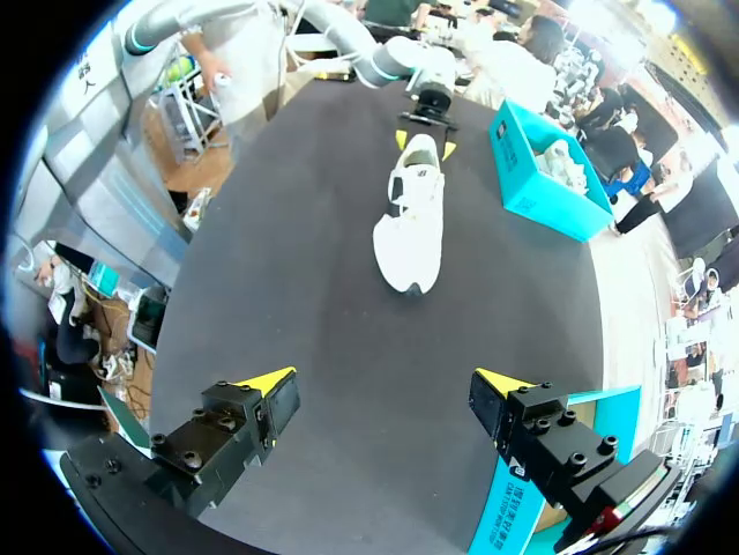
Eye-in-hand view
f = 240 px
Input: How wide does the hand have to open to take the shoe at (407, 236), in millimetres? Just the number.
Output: 94
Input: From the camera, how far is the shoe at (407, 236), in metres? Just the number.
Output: 0.351
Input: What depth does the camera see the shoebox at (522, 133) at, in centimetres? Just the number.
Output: 42.6
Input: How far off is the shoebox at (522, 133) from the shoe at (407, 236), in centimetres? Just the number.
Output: 41.5
